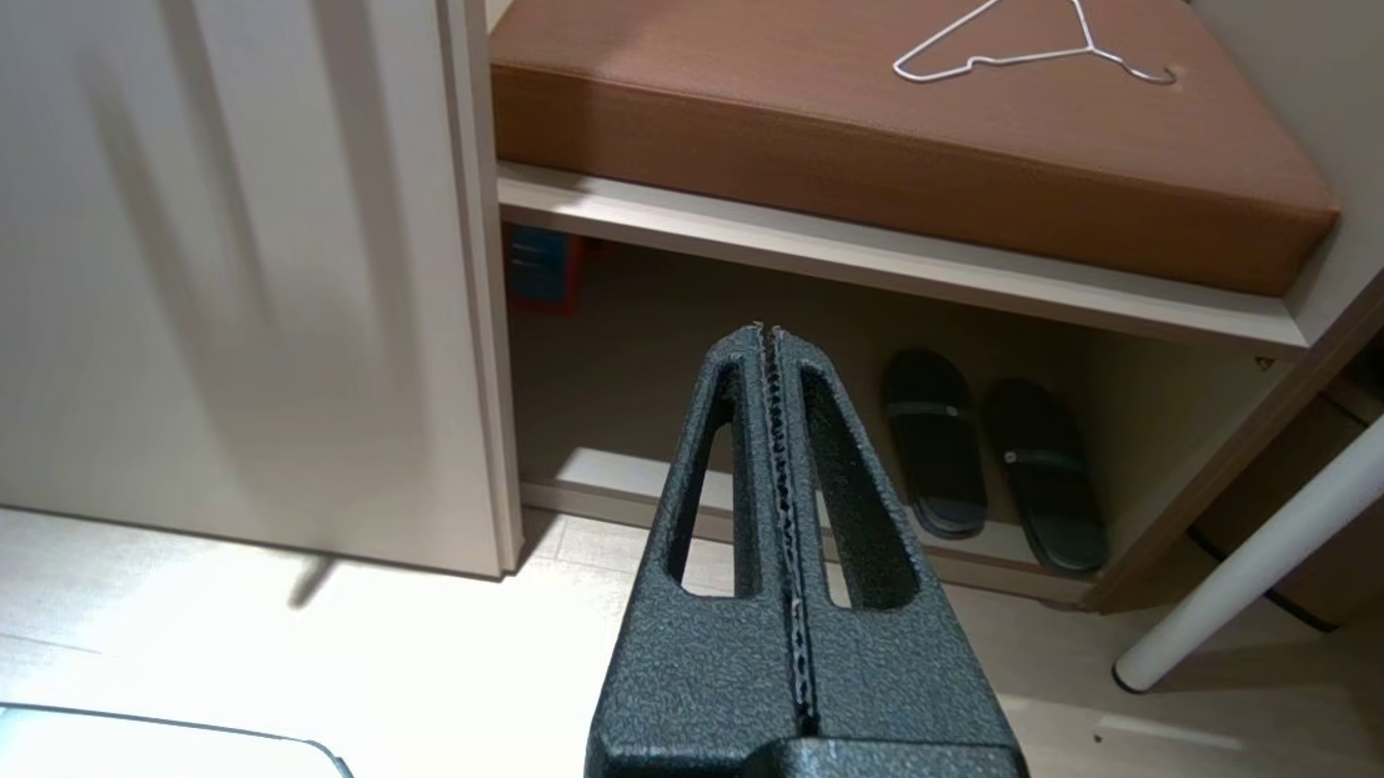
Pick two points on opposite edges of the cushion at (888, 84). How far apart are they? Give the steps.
True size ≈ 66.2 cm
Edges: (504, 15), (1311, 161)
Size in pixels = √((1311 - 504)² + (161 - 15)²) = 820 px
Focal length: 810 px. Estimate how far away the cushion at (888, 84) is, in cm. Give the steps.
Distance from the camera = focal length · true size / size in pixels = 810 · 66.2 / 820 = 65.4 cm
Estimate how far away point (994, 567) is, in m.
0.89
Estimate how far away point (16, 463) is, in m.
0.81
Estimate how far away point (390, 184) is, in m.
0.53
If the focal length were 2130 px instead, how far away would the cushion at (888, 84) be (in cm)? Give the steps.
Distance from the camera = focal length · true size / size in pixels = 2130 · 66.2 / 820 = 172.0 cm
